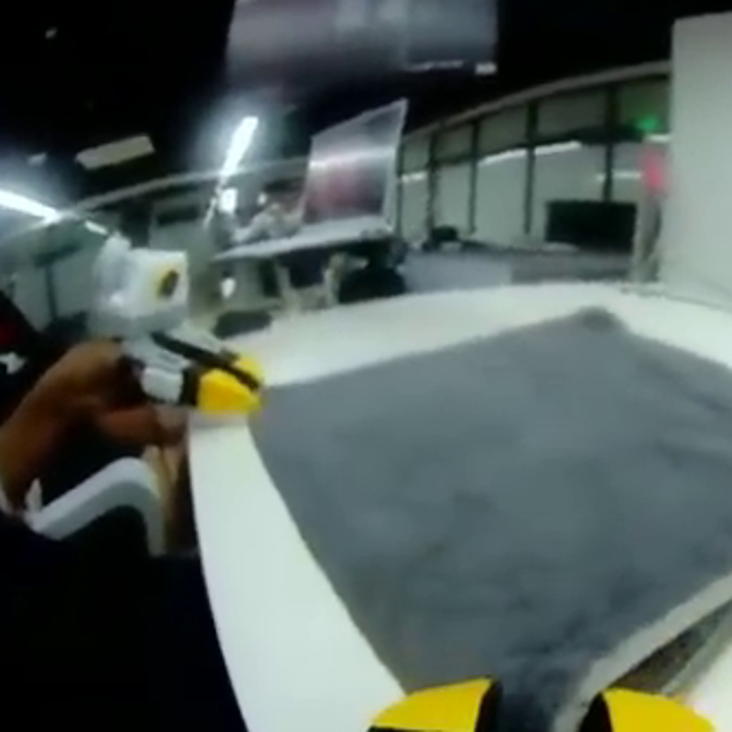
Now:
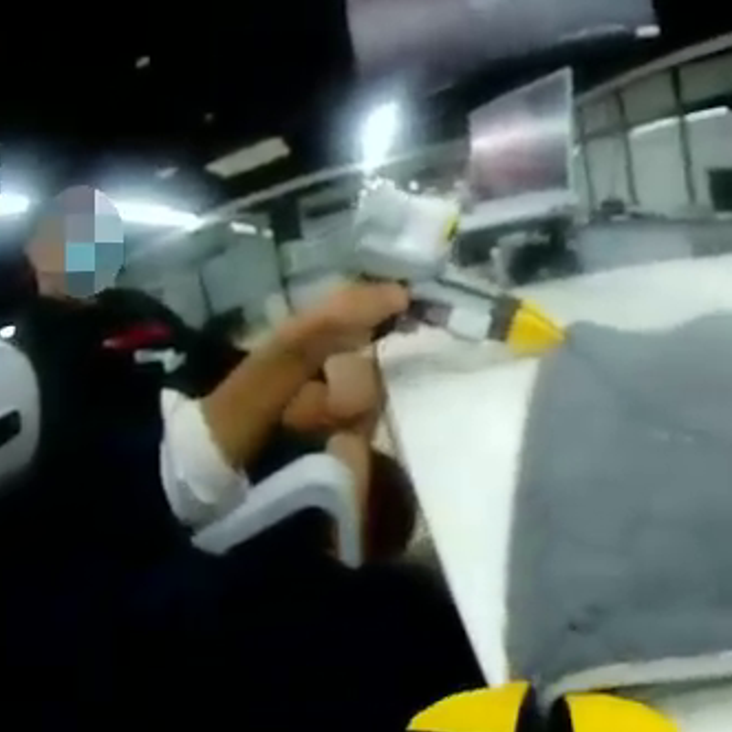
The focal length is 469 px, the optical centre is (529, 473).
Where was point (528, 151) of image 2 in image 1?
[355, 177]
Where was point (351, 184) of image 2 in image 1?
[204, 191]
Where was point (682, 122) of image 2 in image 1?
[531, 154]
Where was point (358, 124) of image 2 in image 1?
[217, 132]
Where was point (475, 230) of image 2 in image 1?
[294, 251]
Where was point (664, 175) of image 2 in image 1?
[504, 205]
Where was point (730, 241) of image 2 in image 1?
[551, 271]
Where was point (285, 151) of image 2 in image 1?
[151, 149]
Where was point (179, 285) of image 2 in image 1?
[29, 283]
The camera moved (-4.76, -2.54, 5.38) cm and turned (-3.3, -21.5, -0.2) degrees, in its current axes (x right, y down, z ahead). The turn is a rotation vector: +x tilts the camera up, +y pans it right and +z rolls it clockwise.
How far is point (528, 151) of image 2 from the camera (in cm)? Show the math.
In image 1: (355, 177)
Lens distortion: too large to triangulate
Depth ≈ 69.6 cm
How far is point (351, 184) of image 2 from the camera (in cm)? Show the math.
In image 1: (204, 191)
Lens distortion: too large to triangulate
Depth ≈ 367.0 cm
